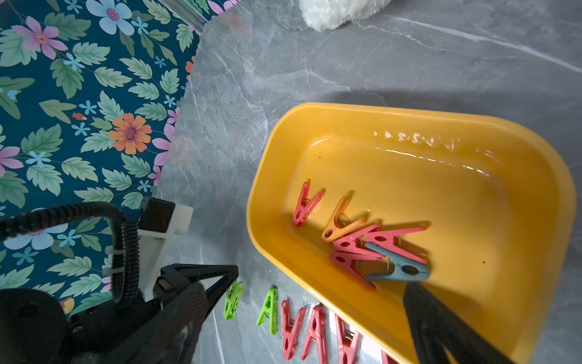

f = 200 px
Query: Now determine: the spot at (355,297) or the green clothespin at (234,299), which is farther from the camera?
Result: the green clothespin at (234,299)
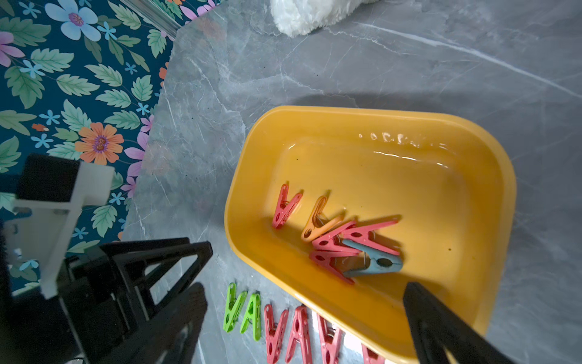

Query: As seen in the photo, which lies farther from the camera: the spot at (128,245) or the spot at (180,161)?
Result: the spot at (180,161)
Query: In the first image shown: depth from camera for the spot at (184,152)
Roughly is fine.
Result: ~518 mm
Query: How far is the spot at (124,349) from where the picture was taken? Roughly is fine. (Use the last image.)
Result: ~63 mm
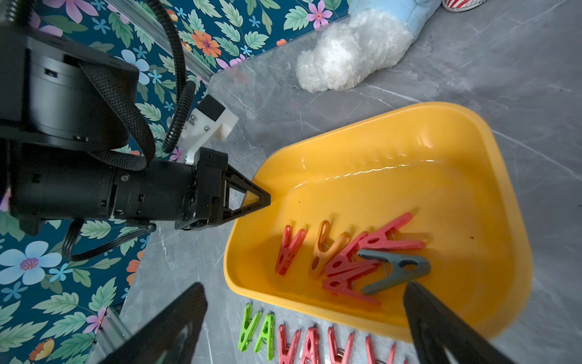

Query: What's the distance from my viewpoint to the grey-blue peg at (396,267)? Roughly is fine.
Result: ~208 mm
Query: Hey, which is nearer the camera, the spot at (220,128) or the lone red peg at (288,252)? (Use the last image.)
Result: the spot at (220,128)
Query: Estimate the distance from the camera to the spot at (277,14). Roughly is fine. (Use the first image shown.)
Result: ~411 mm
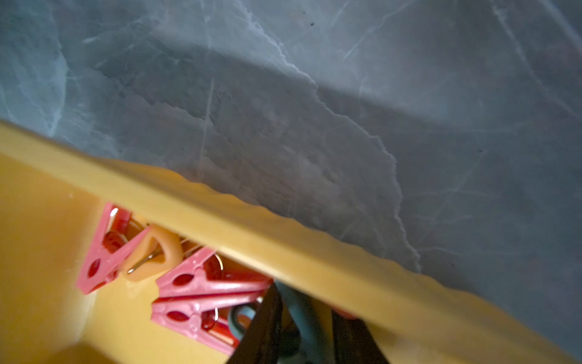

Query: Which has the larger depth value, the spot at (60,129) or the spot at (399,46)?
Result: the spot at (60,129)
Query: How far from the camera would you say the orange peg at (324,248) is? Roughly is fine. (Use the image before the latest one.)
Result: ~268 mm
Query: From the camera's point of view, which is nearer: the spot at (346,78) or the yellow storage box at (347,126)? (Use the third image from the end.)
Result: the yellow storage box at (347,126)
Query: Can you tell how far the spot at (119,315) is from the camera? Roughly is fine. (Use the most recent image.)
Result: ~112 mm
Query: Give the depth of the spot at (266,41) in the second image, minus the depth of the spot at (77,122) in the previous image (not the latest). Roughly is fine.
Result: 248 mm
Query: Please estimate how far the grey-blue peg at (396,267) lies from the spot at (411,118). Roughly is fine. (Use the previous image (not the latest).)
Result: ~141 mm
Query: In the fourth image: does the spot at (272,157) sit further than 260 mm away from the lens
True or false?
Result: false
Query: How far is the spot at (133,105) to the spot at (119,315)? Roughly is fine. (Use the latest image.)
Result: ~109 mm
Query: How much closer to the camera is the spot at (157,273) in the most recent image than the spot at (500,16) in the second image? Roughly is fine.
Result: 89 mm
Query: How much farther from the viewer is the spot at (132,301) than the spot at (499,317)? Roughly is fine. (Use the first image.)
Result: ~40 mm
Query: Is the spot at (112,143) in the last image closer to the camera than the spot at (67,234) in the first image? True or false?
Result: true
